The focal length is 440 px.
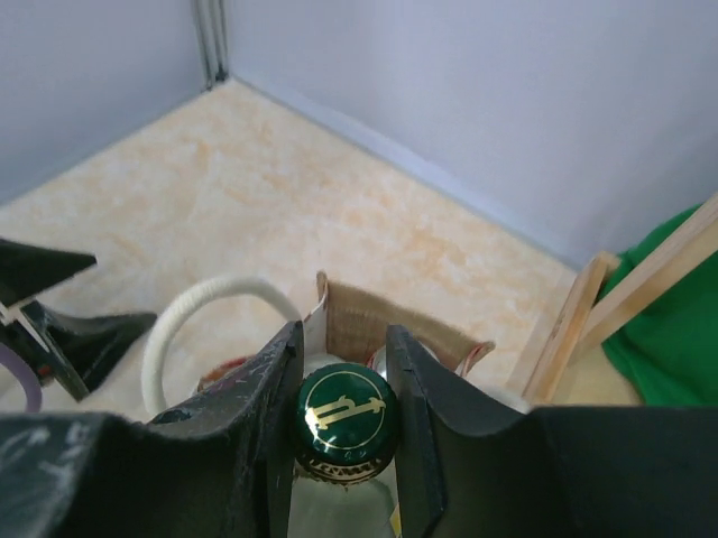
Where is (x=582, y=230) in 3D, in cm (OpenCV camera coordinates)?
(28.8, -5.5, 56.1)

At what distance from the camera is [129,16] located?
1.918 feet

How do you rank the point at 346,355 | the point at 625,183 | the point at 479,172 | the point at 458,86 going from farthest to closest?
1. the point at 479,172
2. the point at 458,86
3. the point at 625,183
4. the point at 346,355

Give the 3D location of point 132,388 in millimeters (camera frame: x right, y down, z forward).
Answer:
(-213, 109, 411)

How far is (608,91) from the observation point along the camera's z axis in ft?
1.464

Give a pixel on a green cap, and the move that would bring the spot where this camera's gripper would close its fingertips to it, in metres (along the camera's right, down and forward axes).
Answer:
(343, 417), offset (0.000, 0.015, -0.042)

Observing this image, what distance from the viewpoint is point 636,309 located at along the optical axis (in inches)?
14.81

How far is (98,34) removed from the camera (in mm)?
564

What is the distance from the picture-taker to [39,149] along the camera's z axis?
0.577 meters

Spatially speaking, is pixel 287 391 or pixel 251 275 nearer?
pixel 287 391

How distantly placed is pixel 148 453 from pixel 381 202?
56.1cm

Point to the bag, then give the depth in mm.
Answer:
(357, 318), 347 mm

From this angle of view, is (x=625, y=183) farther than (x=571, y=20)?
Yes

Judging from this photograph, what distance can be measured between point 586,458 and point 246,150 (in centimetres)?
63.5

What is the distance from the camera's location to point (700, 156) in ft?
1.431

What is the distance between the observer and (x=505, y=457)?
44 mm

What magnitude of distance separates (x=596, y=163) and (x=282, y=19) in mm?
467

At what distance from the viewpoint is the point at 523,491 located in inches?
1.79

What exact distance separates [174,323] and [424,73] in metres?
0.478
